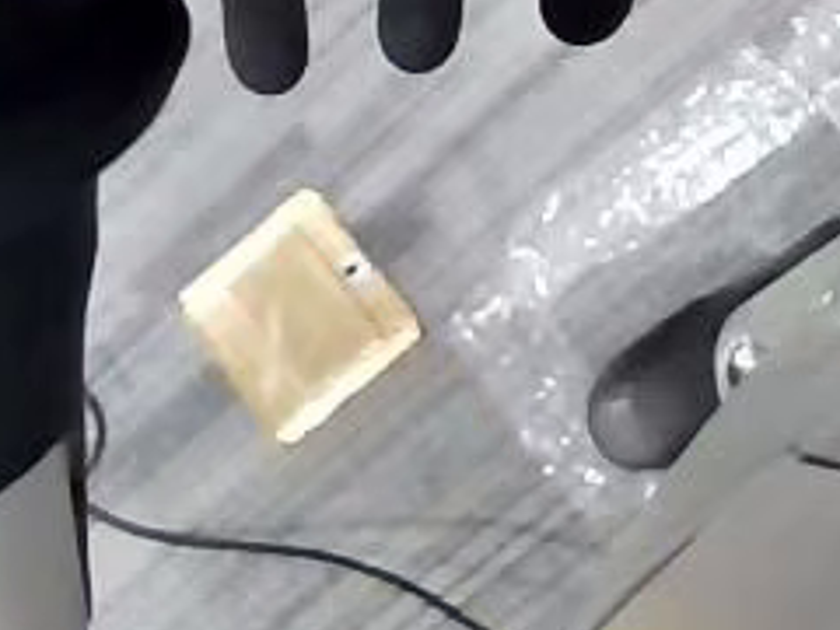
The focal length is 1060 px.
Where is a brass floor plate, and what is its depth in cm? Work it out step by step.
Pixel: (295, 316)
Edges: (238, 244), (355, 392)
Size in pixels = √((355 − 238)² + (392 − 244)²) = 189 px
True size ≈ 11.0 cm
Depth = focal length × true size ÷ size in pixels = 1060 × 11.0 ÷ 189 = 61.7 cm
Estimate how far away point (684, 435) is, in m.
0.538
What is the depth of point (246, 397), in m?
0.619
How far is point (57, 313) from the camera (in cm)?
7.2
